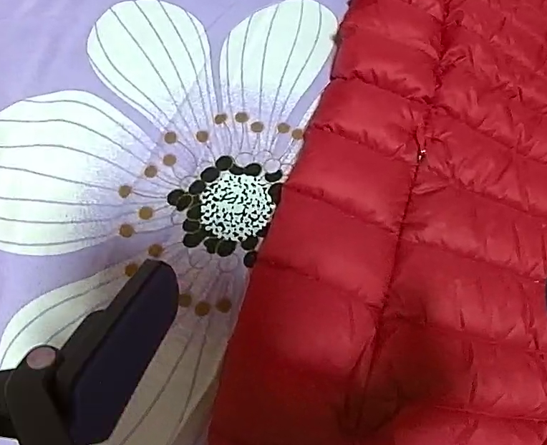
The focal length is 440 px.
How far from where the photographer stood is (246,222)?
0.633 feet

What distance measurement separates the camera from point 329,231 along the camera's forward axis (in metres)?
0.182

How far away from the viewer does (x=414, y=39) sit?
21.3 centimetres

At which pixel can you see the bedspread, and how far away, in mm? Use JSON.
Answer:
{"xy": [44, 70], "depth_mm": 187}

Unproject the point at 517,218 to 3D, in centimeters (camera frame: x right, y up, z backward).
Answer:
(11.9, -0.2, -19.4)

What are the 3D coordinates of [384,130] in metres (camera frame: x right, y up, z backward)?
(0.051, 0.043, -0.197)

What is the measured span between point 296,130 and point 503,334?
0.137m

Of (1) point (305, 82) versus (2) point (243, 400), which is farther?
(1) point (305, 82)

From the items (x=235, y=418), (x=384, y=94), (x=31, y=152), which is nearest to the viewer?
(x=235, y=418)

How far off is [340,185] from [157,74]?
0.337 ft

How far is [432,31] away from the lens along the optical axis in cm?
21.8

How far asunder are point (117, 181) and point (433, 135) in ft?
0.492

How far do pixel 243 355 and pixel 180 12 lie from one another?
17.1cm

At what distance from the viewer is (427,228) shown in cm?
18.8

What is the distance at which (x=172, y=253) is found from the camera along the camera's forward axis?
7.14 inches

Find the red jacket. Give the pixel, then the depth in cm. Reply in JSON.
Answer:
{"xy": [474, 186], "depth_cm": 19.7}

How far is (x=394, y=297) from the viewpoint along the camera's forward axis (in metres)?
0.177

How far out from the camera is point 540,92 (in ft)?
0.723

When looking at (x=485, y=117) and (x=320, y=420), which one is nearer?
(x=320, y=420)
